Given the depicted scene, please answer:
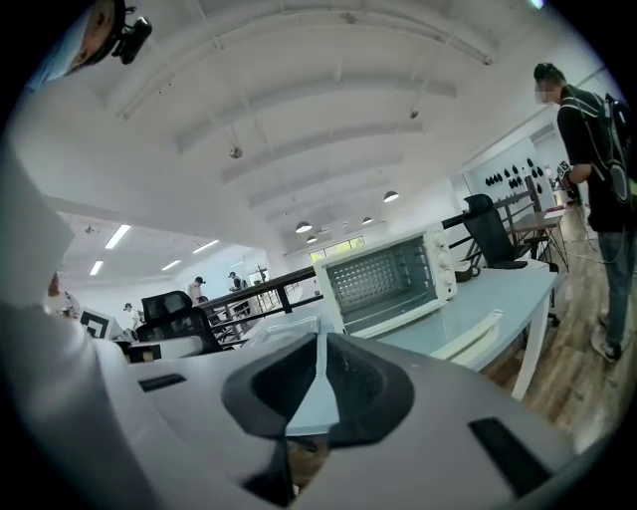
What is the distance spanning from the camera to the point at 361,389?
0.204 ft

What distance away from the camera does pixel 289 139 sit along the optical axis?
264.8 centimetres

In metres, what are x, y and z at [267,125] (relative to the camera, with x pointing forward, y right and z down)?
(2.098, -0.979, -2.431)

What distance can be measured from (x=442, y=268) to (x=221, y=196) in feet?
13.96

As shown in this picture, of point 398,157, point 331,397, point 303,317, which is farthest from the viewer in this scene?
point 398,157

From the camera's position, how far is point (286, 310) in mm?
1087

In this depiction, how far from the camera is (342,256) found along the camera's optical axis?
0.40 m

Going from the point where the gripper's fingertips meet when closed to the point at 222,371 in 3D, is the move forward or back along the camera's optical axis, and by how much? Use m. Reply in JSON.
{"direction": "back", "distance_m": 0.058}

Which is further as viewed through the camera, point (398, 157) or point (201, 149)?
point (398, 157)

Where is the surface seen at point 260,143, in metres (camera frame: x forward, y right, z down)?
(2.470, -1.230, -2.327)

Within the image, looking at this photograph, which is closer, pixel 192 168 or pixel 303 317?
pixel 303 317

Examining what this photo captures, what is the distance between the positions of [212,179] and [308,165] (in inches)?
94.20

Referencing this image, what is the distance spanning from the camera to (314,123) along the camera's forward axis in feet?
7.84

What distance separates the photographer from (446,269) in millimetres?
397

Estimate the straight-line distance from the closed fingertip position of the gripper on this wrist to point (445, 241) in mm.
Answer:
496

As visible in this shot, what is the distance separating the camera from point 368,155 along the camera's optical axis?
3712 mm

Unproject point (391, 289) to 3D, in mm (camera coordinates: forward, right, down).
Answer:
(654, 324, 137)

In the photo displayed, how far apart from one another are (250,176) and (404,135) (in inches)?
165.91

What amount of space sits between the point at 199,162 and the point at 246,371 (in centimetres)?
376.0

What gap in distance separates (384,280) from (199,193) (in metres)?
3.66

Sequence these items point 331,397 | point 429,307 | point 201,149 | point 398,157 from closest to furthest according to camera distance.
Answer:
point 331,397 < point 429,307 < point 201,149 < point 398,157

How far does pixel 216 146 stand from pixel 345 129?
106.82 inches

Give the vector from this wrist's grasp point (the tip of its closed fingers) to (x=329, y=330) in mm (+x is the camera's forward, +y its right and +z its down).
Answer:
(454, 40, 224)

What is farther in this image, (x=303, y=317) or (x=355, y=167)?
(x=355, y=167)

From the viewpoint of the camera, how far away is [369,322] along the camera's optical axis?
0.45 meters

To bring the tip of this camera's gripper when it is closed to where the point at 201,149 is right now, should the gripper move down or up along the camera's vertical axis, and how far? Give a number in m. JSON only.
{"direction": "up", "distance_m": 2.063}

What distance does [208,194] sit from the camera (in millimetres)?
2729
